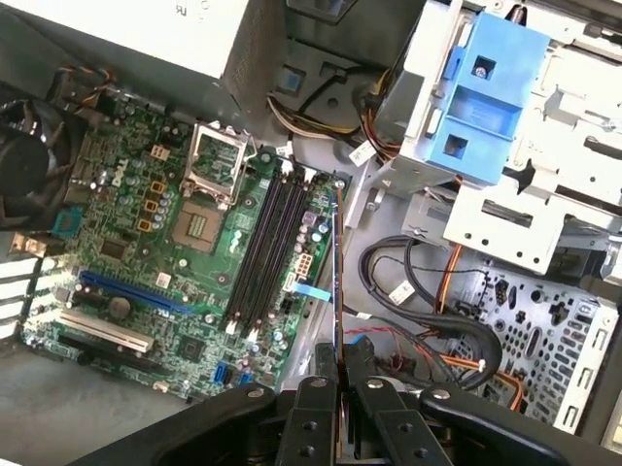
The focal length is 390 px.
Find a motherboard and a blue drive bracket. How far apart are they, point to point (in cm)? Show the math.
Motherboard: at (190, 228), depth ≈ 35.3 cm
Blue drive bracket: at (491, 73), depth ≈ 19.9 cm
Difference across the image ≈ 21.9 cm
Depth difference = 35.3 - 19.9 = 15.4 cm
Straight-line distance = √(difference across the image² + depth difference²) = √(21.9² + 15.4²) = 26.8 cm
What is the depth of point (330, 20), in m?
0.21
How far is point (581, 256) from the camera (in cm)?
22.6
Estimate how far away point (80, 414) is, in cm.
29.9
